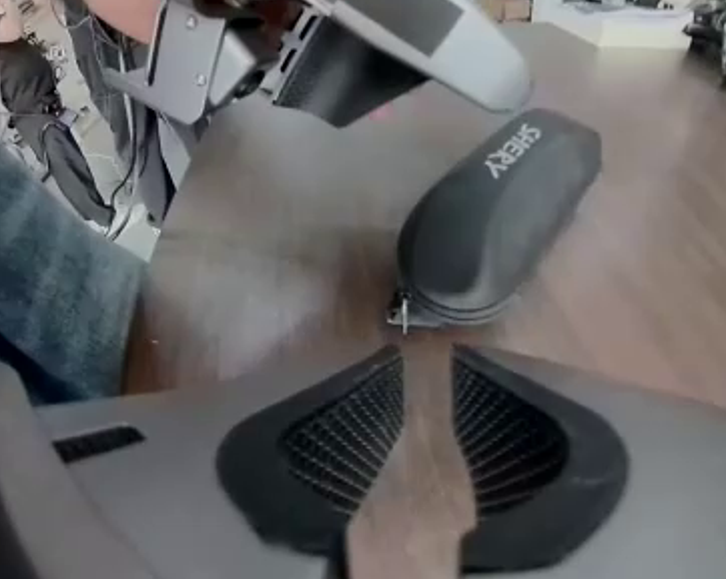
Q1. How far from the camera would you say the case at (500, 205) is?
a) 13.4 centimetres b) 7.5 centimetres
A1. a

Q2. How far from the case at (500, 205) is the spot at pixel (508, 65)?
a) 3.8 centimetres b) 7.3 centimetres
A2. b

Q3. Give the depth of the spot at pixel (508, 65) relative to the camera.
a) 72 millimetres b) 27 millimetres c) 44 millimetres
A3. a

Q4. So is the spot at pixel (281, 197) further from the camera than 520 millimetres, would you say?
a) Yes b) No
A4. b

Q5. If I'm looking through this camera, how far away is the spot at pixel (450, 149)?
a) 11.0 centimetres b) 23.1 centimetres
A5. b

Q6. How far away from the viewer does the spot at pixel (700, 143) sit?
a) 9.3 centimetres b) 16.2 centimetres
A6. b

